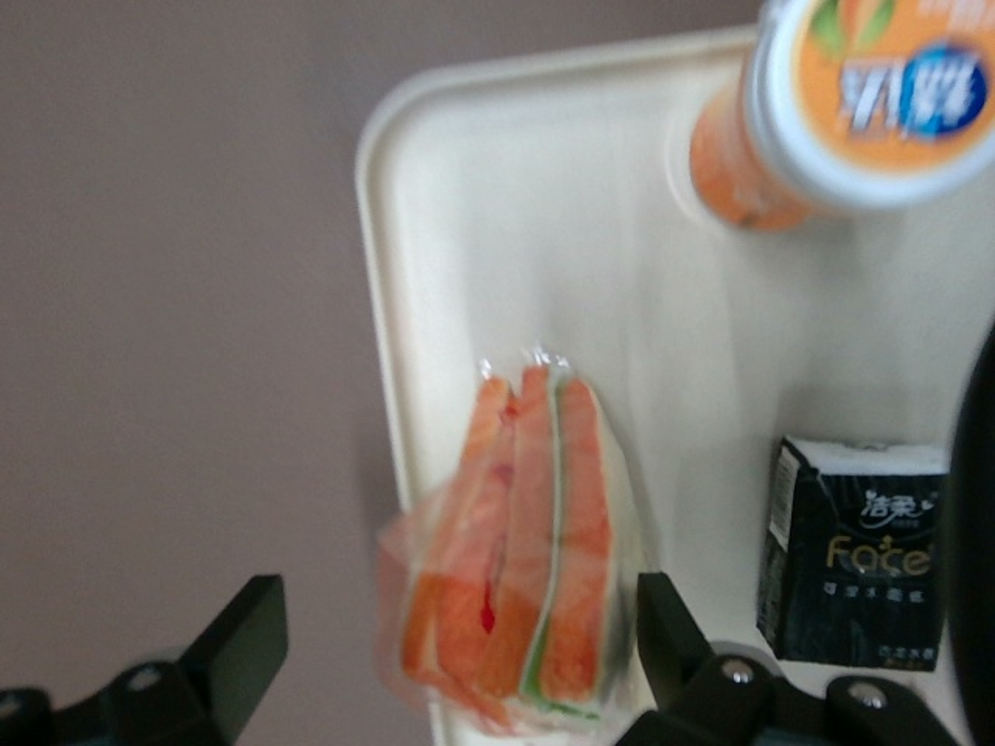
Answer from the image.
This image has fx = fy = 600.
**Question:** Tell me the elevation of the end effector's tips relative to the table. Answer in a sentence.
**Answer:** The tool tip's height over the table is 7.4 centimeters.

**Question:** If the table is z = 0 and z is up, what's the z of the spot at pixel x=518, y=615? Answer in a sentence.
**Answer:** The spot at pixel x=518, y=615 is 8.9 centimeters above the table.

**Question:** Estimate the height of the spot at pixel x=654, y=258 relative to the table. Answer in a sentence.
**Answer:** The spot at pixel x=654, y=258 is 0.0 centimeters above the table.

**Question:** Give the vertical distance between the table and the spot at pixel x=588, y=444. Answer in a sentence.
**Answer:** The spot at pixel x=588, y=444 is 4.8 centimeters above the table.

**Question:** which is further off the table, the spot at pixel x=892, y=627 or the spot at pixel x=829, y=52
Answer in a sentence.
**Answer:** Of the spot at pixel x=892, y=627 and the spot at pixel x=829, y=52, the spot at pixel x=829, y=52 is higher.

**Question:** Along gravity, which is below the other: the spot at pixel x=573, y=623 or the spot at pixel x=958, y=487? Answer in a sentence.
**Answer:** The one that's lower is the spot at pixel x=958, y=487.

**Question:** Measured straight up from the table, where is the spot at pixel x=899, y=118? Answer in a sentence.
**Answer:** Measured up from the table, the spot at pixel x=899, y=118 is at 8.5 centimeters.

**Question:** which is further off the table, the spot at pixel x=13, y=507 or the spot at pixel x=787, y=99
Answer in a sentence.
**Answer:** Of the spot at pixel x=13, y=507 and the spot at pixel x=787, y=99, the spot at pixel x=787, y=99 is higher.

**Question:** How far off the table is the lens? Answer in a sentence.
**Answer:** The camera is 21.7 centimeters above the table.

